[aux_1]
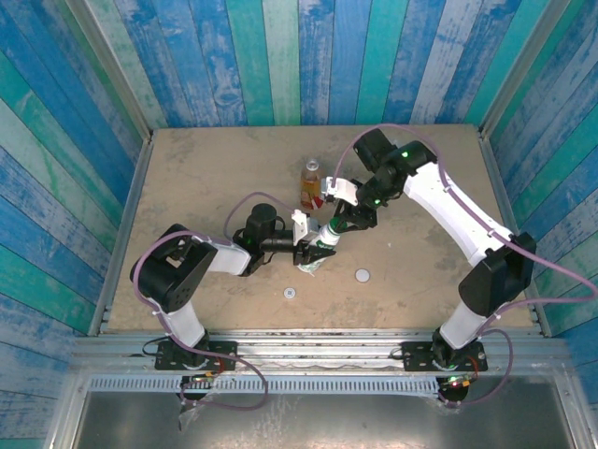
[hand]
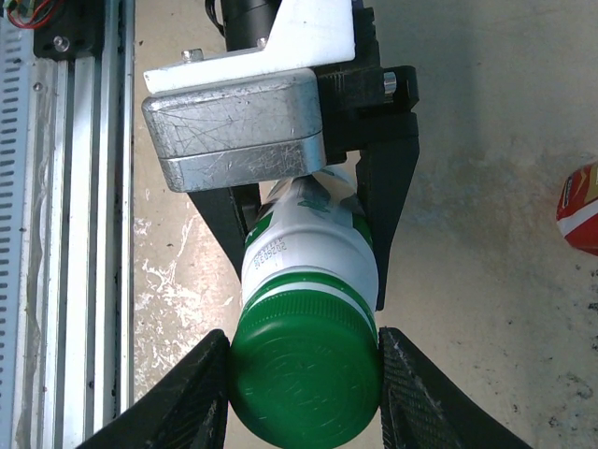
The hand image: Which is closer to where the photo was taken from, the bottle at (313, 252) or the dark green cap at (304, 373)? the dark green cap
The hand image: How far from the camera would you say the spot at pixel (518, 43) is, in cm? 30.1 centimetres
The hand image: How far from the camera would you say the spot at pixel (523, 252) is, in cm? 28.1 centimetres
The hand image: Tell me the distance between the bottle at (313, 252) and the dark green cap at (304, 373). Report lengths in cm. 3.8 centimetres
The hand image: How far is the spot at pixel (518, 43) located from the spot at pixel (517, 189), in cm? 12.4 centimetres
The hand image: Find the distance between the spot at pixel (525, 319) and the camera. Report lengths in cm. 27.5 centimetres
